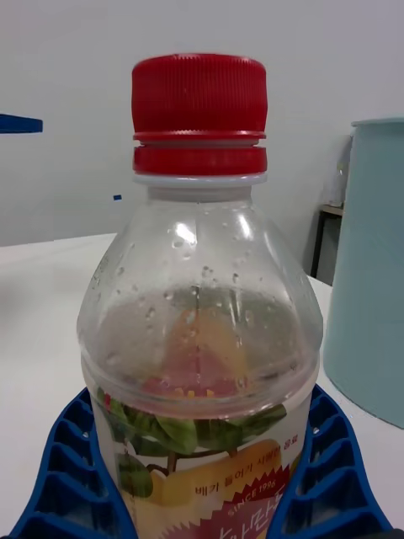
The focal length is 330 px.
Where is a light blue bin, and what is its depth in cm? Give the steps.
Location: (364, 347)
Endpoints: (364, 121), (364, 408)
Size in pixels = 408 - 121 = 287 px
Physical size ≈ 22.5 cm
Depth = focal length * physical size / size in pixels = 330 * 22.5 / 287 = 25.9 cm
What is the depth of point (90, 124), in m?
1.126
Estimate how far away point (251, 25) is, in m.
1.265
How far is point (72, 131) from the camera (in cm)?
111.0
